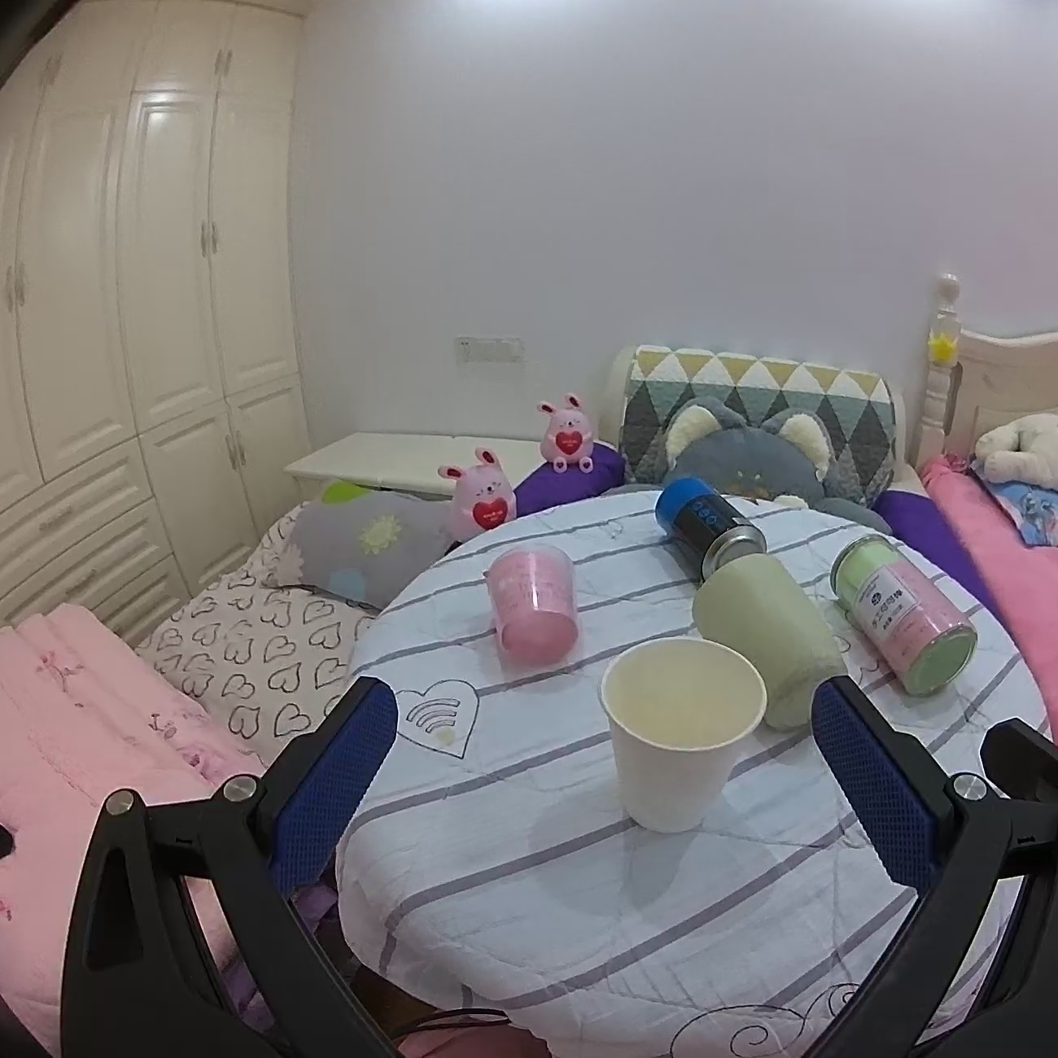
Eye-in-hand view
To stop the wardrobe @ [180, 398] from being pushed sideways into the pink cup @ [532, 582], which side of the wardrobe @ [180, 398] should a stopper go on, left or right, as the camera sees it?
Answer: Right.
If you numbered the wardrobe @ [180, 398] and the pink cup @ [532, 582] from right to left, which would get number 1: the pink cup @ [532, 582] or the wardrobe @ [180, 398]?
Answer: The pink cup.
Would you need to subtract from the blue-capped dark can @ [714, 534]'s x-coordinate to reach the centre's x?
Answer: Yes.
